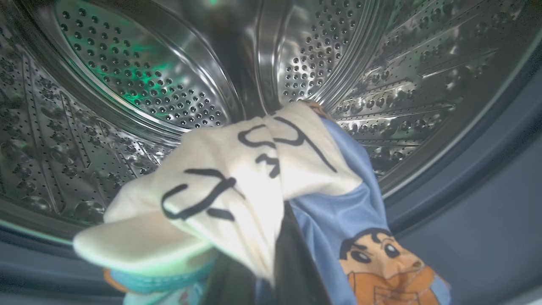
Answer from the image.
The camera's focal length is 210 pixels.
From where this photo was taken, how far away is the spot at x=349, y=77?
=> 33.3 centimeters
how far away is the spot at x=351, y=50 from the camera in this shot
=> 31.3 centimeters
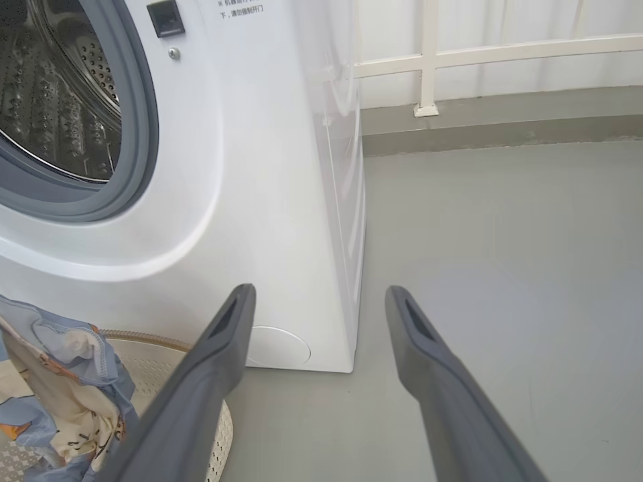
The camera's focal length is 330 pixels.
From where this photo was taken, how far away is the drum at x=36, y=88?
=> 51.9 centimeters
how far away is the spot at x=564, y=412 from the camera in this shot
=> 39.8 centimeters
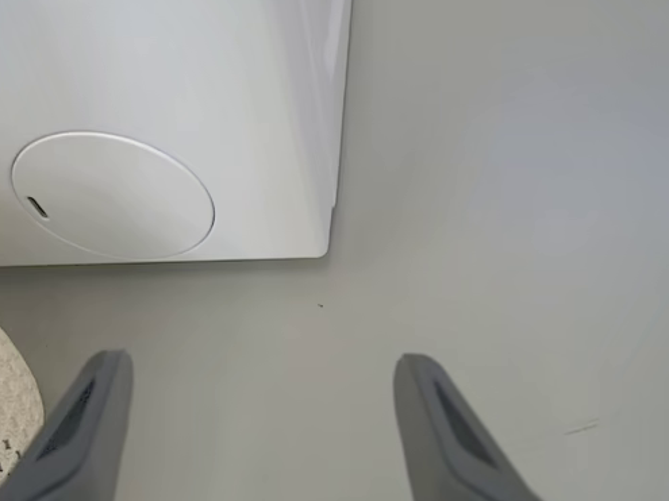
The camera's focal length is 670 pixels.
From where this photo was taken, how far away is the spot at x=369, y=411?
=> 33.6 centimeters
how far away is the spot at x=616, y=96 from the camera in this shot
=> 43.0 centimeters
